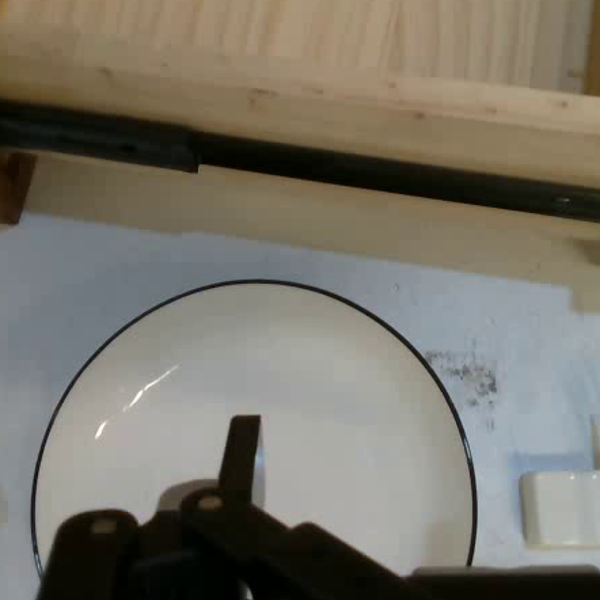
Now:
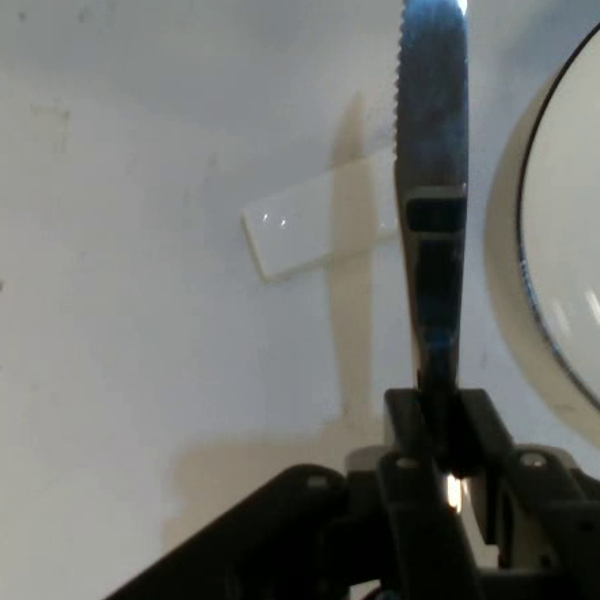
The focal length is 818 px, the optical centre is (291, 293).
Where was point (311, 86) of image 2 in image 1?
out of view
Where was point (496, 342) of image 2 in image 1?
out of view
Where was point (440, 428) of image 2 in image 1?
out of view
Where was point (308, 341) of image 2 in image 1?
out of view
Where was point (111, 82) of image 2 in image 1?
out of view
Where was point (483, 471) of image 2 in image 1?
out of view
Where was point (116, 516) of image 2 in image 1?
out of view
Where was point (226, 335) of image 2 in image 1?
out of view
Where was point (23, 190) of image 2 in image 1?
out of view
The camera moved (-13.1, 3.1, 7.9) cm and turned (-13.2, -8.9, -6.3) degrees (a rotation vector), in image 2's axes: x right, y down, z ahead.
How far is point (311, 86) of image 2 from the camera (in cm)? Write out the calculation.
Match in image 1: out of view, so can't triangulate
Depth ≈ 32.9 cm
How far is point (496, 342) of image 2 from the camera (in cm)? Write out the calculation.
Match in image 1: out of view, so can't triangulate
Depth ≈ 31.0 cm
